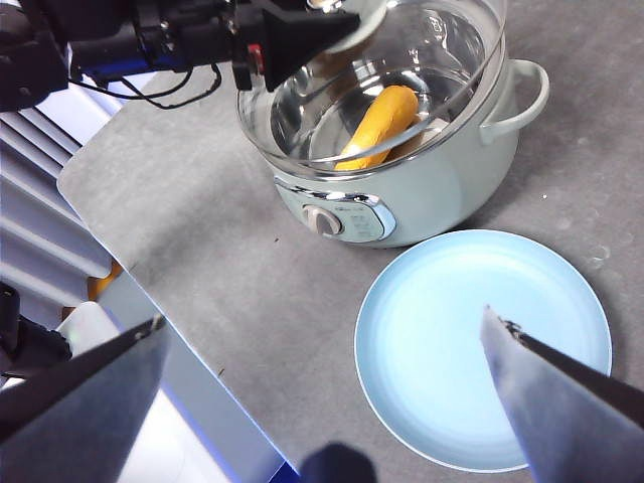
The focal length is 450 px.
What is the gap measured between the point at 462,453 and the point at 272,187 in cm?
37.1

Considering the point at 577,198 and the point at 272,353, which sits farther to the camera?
the point at 272,353

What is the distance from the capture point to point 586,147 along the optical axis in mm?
439

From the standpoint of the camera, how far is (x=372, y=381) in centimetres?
39.1

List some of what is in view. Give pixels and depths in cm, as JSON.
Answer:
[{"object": "plate", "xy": [424, 353], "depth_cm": 39.6}, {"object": "corn", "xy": [377, 126], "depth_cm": 43.9}]

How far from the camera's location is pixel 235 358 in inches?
18.64

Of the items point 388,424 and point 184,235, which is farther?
point 184,235

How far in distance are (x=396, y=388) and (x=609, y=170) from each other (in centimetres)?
27.8

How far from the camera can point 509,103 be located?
36.4 cm

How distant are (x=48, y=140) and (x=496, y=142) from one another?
4.760ft

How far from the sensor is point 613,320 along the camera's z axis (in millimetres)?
358

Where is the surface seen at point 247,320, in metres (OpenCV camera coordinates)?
(-0.090, 0.088, 0.492)

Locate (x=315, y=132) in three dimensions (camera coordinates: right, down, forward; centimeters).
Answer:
(-1.6, -12.1, 50.7)

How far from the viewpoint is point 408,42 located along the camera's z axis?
473 millimetres

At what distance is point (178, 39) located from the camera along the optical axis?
1.070 feet

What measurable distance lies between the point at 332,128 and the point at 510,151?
0.197 metres

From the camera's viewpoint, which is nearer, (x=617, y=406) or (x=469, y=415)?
(x=617, y=406)

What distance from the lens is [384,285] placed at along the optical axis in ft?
1.406
